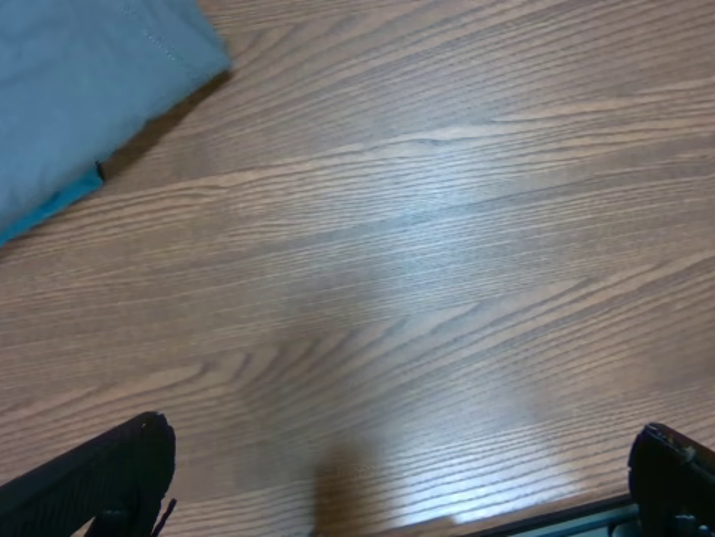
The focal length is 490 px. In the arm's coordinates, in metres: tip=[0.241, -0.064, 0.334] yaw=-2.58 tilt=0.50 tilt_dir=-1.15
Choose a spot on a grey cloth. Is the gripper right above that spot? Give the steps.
Grey cloth: pixel (54, 72)
Spot straight below the gripper: (374, 319)
Gap right in the image ≈ -0.239 m
Gap up in the image ≈ 0.186 m
Image right, in the arm's axes = (cos(yaw), sin(yaw)) = (cos(-2.58), sin(-2.58)) = (-0.846, -0.533)
Image up, in the arm's axes = (-sin(yaw), cos(yaw)) = (0.533, -0.846)
Move = gap right × image right + gap up × image up = -0.239 × (-0.846, -0.533) + 0.186 × (0.533, -0.846) = (0.301, -0.030) m
New position = tip + move = (0.241, -0.064) + (0.301, -0.030) = (0.542, -0.094) m
Length of the move = √(0.301² + (-0.030)²) = 0.302 m
Lined up (within 0.02 m)? 0.302 ≥ 0.02, so no
